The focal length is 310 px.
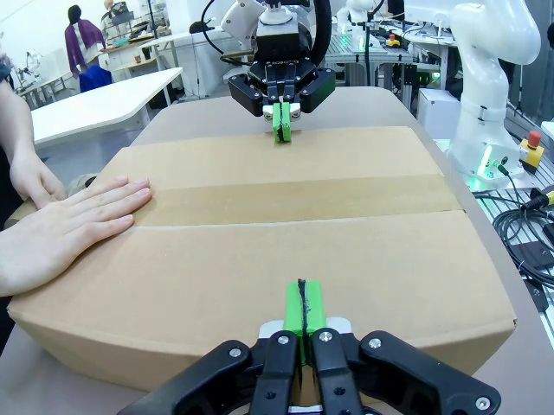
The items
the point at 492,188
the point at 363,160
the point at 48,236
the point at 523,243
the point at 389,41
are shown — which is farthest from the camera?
the point at 389,41

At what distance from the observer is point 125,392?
22.4 centimetres

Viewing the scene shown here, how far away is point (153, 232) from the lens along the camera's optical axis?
231 mm

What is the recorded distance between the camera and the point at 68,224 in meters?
0.22

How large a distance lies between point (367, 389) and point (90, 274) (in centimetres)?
20.1

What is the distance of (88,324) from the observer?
0.548 ft

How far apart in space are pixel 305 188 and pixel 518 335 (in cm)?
25.2

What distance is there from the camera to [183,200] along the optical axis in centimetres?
25.8

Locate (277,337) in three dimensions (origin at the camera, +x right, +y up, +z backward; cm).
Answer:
(0.1, -4.3, -10.0)

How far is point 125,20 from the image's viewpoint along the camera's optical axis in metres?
3.52

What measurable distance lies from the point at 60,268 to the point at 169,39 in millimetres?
3311

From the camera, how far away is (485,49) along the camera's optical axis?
1.577 ft

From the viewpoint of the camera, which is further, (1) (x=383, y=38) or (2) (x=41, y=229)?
(1) (x=383, y=38)

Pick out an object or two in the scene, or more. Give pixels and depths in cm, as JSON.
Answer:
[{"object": "box", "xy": [286, 251], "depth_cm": 20.2}]

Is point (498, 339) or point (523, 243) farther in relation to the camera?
point (523, 243)

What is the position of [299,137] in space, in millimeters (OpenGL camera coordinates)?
(25, 76, -318)

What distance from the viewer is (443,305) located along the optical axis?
0.16 meters

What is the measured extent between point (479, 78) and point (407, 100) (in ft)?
5.59
